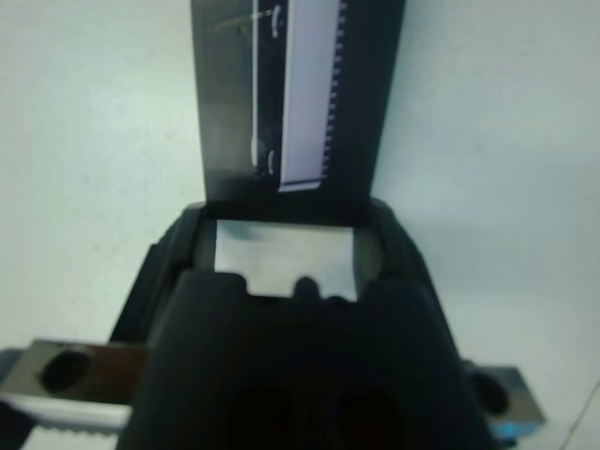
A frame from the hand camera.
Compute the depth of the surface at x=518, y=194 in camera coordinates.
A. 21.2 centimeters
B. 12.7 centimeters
B
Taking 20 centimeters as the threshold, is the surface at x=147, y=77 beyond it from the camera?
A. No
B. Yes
A
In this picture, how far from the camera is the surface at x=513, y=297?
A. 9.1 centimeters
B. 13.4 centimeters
B
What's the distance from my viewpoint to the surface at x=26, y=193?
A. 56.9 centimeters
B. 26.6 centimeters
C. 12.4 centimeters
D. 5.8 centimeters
C
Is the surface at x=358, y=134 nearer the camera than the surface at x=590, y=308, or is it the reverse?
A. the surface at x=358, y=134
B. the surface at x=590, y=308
A
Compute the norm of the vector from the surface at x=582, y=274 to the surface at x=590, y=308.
2.1 centimeters.
